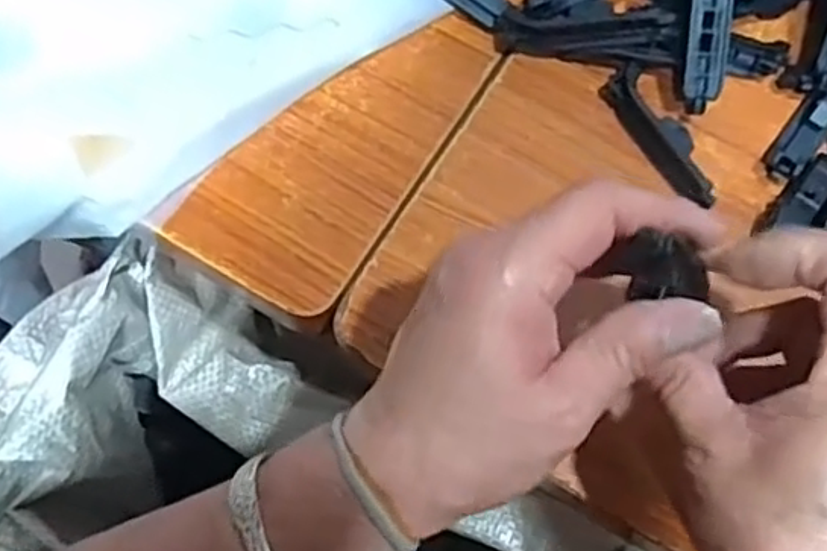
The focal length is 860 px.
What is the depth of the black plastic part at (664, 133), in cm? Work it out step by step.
Opposite edges: (611, 76), (713, 205)
Actual size: about 7.6 cm
Apparent size = sqrt((713 - 611)^2 + (205 - 76)^2) = 164 px
Depth = focal length * actual size / apparent size = 860 * 7.6 / 164 = 39.9 cm
